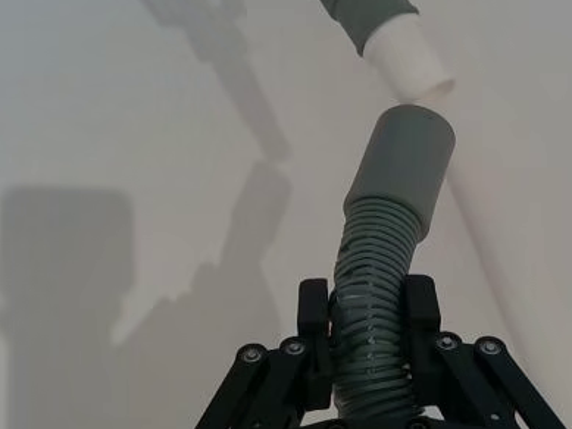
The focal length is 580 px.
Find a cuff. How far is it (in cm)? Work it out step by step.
Position in the image: (403, 156)
Edge pixels: (365, 152), (442, 183)
Span in pixels = √((442 − 365)² + (183 − 152)²) = 83 px
Physical span ≈ 2.6 cm
Depth = focal length × physical span / span in pixels = 580 × 2.6 / 83 = 18.2 cm
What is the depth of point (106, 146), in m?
0.270
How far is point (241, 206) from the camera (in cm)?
30.2
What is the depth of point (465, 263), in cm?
40.0
